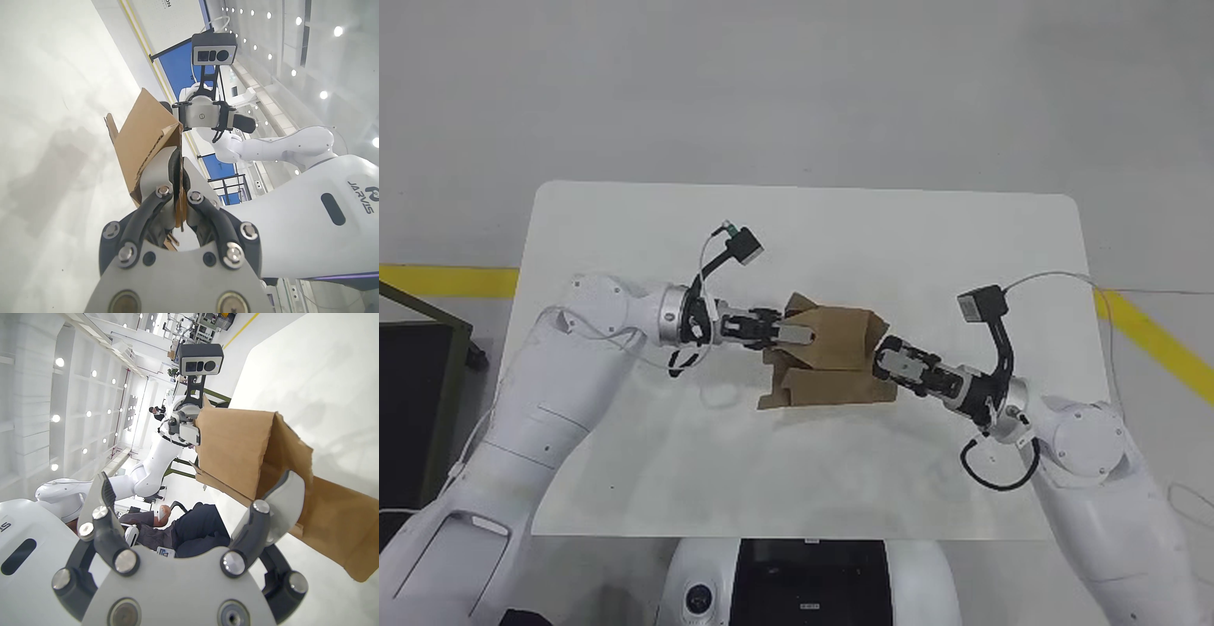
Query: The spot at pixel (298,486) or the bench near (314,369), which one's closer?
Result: The spot at pixel (298,486)
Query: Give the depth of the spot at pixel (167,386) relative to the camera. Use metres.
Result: 6.05 meters
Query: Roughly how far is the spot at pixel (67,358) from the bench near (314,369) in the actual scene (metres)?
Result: 5.60 meters
